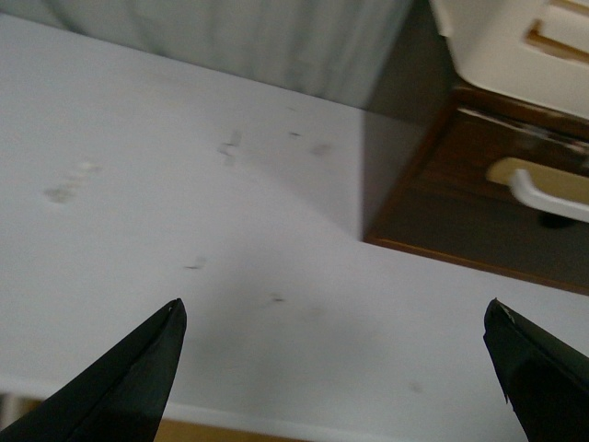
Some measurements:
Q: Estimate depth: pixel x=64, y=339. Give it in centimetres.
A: 29.8 cm
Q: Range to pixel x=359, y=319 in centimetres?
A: 37.2 cm
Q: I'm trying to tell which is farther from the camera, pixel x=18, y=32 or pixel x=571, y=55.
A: pixel x=18, y=32
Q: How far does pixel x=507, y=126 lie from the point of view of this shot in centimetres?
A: 29.2 cm
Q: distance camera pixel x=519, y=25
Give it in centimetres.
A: 24.5 cm
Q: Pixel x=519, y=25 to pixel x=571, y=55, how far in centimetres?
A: 4.6 cm
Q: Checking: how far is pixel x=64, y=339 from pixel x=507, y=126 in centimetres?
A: 39.8 cm
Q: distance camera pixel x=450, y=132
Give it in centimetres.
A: 30.1 cm
